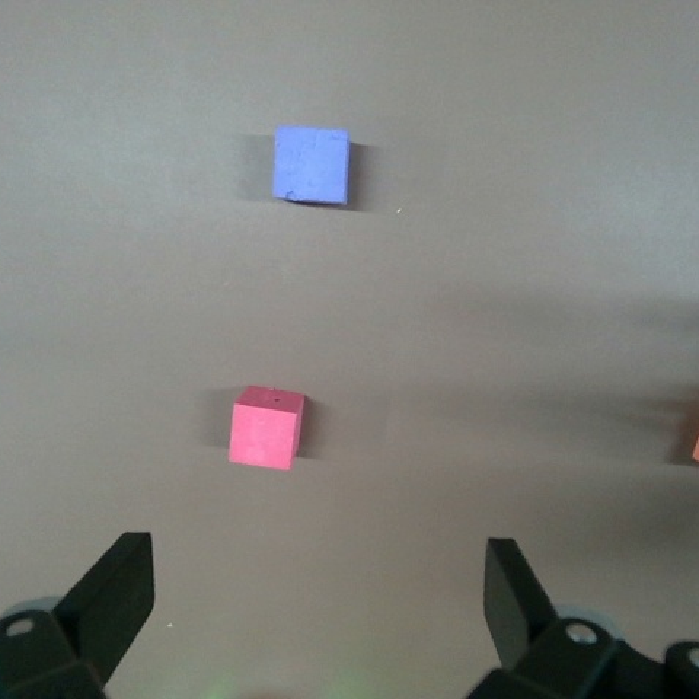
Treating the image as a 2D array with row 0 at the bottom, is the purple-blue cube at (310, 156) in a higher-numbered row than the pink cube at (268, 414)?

yes

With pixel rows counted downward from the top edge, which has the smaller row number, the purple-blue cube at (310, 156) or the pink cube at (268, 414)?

the purple-blue cube

